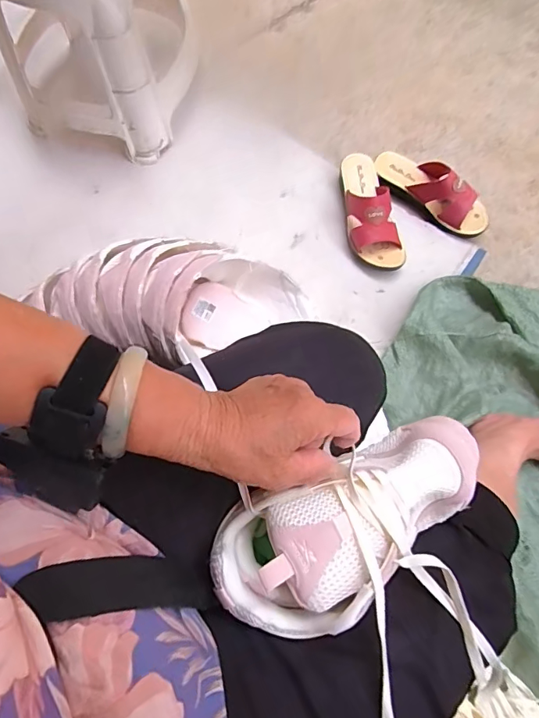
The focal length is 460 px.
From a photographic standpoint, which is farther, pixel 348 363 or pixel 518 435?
pixel 518 435

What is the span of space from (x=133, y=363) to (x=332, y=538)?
0.600 feet

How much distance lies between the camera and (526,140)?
89.7 cm

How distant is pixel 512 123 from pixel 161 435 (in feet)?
3.248

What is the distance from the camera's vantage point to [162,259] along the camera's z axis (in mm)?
519

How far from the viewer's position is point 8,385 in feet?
0.765

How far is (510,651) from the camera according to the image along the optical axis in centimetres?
62.6

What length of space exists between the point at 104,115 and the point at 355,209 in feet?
1.521

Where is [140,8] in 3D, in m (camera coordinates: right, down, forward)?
(-0.251, -0.683, 0.894)

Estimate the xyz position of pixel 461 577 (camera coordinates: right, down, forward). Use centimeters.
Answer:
(15.3, 17.5, 36.8)

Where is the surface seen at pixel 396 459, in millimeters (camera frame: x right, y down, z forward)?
(101, 80, 367)

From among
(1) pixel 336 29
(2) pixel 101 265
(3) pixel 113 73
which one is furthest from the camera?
(1) pixel 336 29

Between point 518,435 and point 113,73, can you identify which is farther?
point 113,73

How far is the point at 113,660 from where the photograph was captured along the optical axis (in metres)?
0.238

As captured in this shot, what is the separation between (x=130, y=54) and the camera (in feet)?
2.313

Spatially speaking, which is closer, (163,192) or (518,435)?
(518,435)

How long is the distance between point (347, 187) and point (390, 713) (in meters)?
0.753

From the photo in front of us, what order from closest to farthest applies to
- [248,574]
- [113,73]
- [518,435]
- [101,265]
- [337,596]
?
[337,596], [248,574], [101,265], [518,435], [113,73]

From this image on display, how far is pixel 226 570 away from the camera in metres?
0.330

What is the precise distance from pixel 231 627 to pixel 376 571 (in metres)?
0.115

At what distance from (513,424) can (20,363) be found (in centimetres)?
64.5

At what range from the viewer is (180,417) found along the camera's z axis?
0.263m

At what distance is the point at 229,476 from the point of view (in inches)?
10.99
